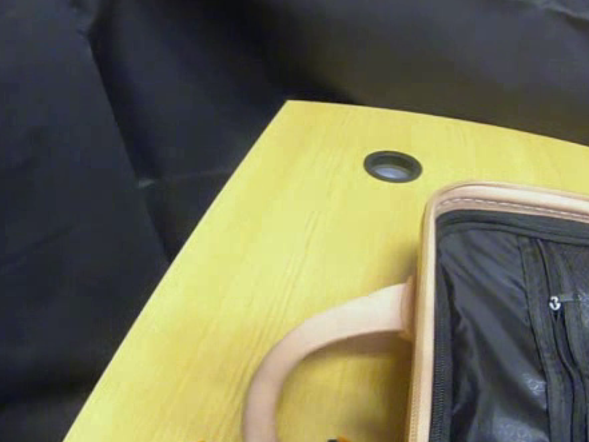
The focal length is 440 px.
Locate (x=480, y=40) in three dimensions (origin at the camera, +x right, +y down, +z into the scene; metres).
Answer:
(0.189, -0.216, 0.371)

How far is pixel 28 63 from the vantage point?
0.359 meters

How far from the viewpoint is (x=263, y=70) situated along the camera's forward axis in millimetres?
457

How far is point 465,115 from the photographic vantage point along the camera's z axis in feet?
1.422

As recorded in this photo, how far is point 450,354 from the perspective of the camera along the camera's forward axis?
171 millimetres

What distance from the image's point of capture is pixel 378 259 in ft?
0.862

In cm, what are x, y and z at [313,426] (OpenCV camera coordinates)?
(0.9, 10.6, 17.2)

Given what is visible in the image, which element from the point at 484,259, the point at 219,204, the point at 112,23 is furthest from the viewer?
the point at 112,23

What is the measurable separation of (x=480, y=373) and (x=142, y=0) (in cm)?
49.6

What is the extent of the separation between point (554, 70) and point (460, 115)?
129 millimetres

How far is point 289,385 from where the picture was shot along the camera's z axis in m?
0.190

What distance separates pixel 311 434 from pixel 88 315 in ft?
1.423

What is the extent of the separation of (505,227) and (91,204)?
1.411ft

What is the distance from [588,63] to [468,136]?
179mm

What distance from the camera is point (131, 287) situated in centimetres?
52.4

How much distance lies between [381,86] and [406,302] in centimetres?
32.2

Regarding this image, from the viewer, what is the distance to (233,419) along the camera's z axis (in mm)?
174

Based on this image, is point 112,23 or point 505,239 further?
point 112,23

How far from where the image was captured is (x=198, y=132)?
19.82 inches

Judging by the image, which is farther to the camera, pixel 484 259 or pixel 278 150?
pixel 278 150

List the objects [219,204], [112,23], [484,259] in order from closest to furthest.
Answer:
[484,259], [219,204], [112,23]

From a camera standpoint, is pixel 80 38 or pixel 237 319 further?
pixel 80 38

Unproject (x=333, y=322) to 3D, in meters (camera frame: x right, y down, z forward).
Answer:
(0.019, 0.055, 0.198)
